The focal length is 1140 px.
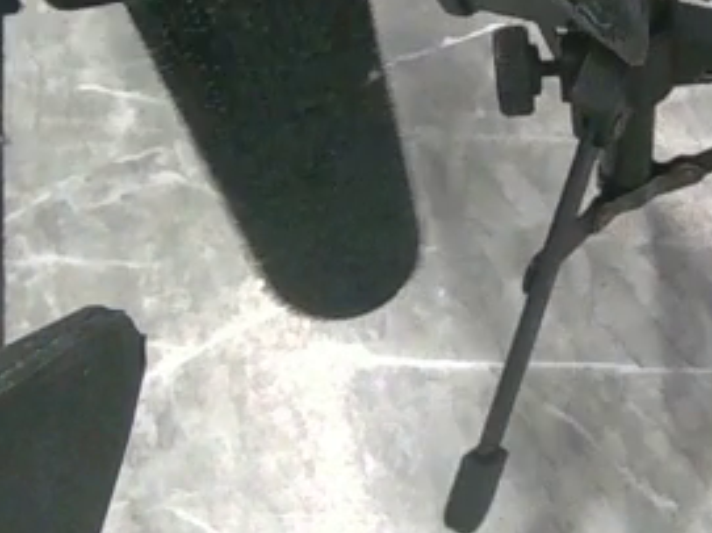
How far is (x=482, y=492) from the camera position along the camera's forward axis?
284 millimetres

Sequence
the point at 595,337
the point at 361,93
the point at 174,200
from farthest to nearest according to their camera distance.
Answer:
1. the point at 174,200
2. the point at 595,337
3. the point at 361,93

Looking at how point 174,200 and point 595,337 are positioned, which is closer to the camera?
point 595,337

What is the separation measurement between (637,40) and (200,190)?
0.205m

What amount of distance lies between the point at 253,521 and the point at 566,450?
92 millimetres

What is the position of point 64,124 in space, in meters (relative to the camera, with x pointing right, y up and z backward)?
(-0.106, 0.053, -0.435)

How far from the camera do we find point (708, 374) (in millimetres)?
311

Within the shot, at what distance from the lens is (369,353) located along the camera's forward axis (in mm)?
349

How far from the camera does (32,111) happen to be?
44.3 centimetres

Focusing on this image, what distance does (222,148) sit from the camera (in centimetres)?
20.1

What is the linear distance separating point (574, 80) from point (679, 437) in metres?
0.110

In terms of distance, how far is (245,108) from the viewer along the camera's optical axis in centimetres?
19.0

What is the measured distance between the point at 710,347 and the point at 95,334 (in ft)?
0.704

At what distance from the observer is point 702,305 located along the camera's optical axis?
12.61 inches

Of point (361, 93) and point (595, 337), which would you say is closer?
point (361, 93)

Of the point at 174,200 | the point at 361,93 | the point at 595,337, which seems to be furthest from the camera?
the point at 174,200

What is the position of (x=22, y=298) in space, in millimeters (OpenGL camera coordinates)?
(-111, -10, -404)

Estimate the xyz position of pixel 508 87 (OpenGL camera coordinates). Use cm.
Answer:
(3.8, 4.4, -27.9)

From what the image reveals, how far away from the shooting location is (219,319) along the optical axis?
37.4 centimetres

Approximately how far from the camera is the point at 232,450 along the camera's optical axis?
35.1 cm

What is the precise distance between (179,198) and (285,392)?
8.7cm

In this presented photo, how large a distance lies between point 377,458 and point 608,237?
0.310 ft
